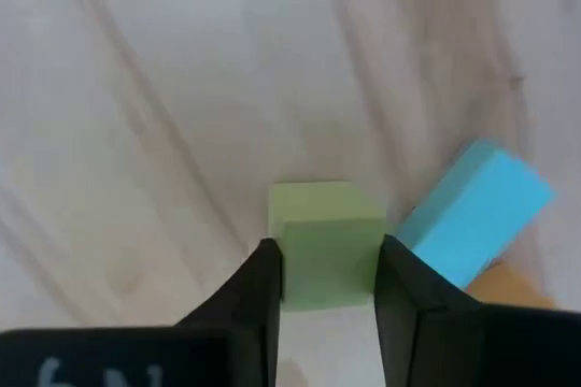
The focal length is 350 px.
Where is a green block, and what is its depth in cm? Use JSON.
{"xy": [328, 224], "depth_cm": 9.5}
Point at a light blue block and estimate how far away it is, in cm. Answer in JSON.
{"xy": [491, 195], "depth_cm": 11.8}
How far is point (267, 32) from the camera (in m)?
0.107
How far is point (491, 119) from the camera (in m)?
0.122
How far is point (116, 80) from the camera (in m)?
0.109
